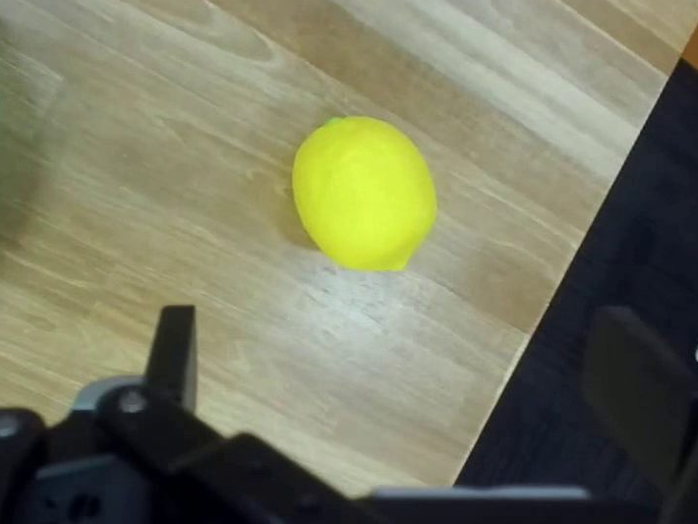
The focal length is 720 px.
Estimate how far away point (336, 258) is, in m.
0.273
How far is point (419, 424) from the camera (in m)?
0.322
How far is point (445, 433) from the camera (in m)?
0.325
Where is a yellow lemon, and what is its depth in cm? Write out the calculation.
Location: (365, 195)
Edge pixels: (363, 117), (363, 269)
Apparent size = 269 − 117 = 152 px
Physical size ≈ 5.6 cm
Depth = focal length × physical size / apparent size = 720 × 5.6 / 152 = 26.5 cm
